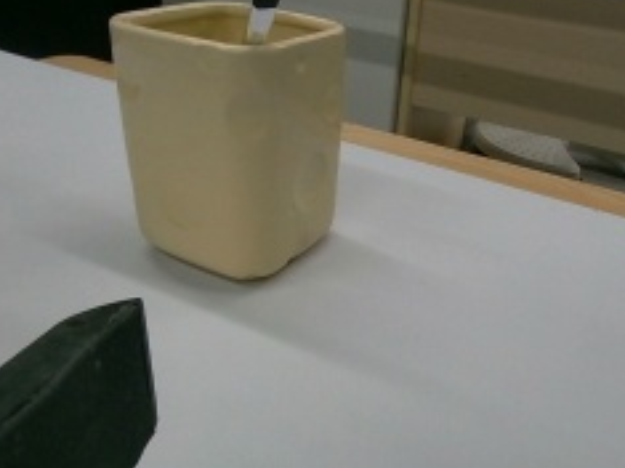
The breadth of the cup near (x=227, y=134) is about 9.6 cm.
Relative to the camera, the cup near (x=227, y=134) sits at a depth of 22.9 cm.
The actual length of the cup near (x=227, y=134) is close to 13.8 cm.
